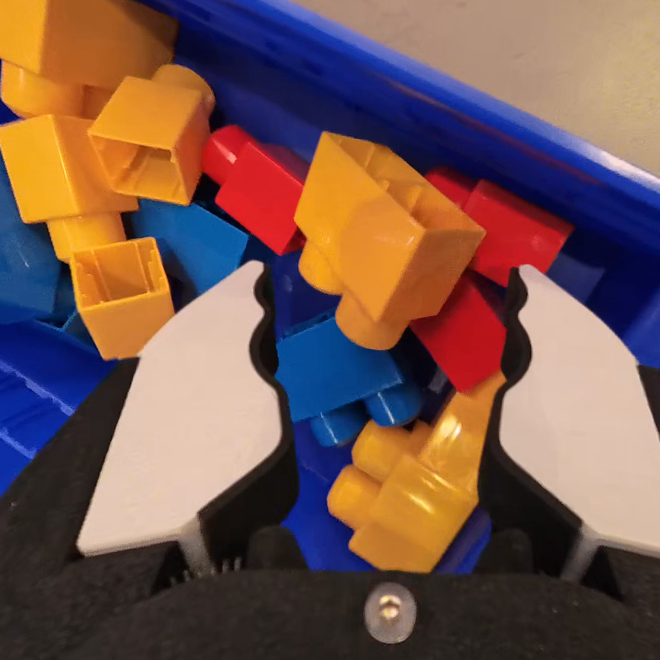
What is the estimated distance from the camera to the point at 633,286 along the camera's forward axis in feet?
0.476

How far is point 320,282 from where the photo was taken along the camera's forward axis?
181 mm

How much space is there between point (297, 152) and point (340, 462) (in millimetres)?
163

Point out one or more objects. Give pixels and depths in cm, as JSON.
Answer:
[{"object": "orange block", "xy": [382, 238], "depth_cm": 14.1}, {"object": "red block", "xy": [464, 332], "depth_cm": 17.3}, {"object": "blue block", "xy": [335, 367], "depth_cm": 20.1}, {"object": "blue bin", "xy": [440, 103], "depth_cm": 9.2}]

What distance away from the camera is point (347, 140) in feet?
0.531

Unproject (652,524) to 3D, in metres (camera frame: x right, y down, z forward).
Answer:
(0.045, 0.027, 0.059)

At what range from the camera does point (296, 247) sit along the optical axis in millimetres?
204

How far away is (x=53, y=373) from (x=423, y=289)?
213 mm

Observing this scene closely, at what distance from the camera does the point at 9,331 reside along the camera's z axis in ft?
0.912

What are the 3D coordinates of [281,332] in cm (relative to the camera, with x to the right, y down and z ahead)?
(-2.3, 0.0, 24.6)

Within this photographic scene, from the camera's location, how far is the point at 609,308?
6.13 inches

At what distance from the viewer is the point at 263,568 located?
6.0 cm

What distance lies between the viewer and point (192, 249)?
0.698 feet

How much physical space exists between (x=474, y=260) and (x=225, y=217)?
12.3 centimetres
